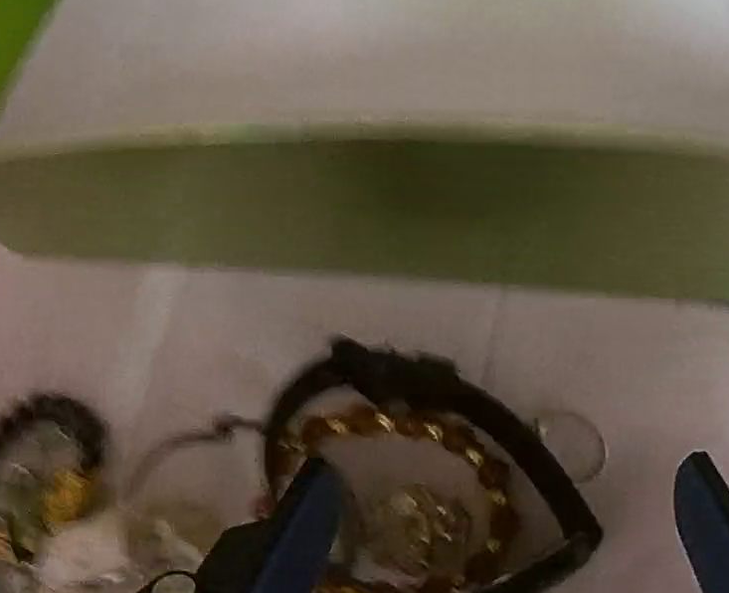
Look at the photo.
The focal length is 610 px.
Camera distance of the point at x=117, y=186?

13.8 centimetres

Which is more close to camera, the point at x=109, y=535 or the point at x=51, y=379?

the point at x=109, y=535

Need depth of the point at x=152, y=563 from the camera.

13.1 centimetres

Does the point at x=709, y=342 appear deeper in the image than the point at x=688, y=242?

yes

What's the camera depth reading for the point at x=230, y=449?

16.6 centimetres

